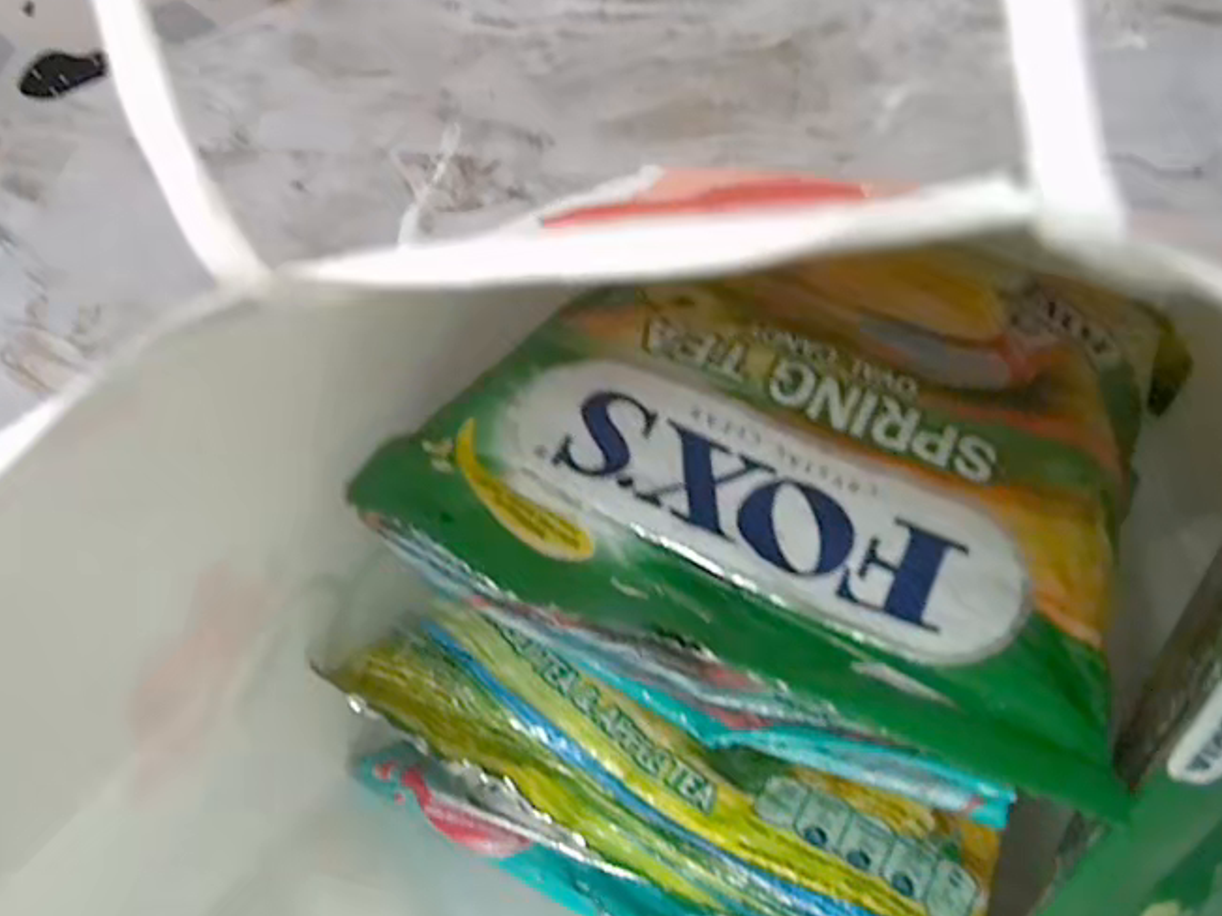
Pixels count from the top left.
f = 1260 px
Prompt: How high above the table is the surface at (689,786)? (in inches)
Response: approx. 3.0 inches

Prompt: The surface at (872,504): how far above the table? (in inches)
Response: approx. 4.6 inches

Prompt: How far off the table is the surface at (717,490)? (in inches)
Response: approx. 4.6 inches

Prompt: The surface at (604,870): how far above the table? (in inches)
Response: approx. 2.4 inches

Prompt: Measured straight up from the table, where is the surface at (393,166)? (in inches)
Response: approx. 0.0 inches

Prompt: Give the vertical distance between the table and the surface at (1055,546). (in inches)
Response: approx. 4.5 inches

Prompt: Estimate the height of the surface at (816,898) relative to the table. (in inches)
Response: approx. 2.9 inches

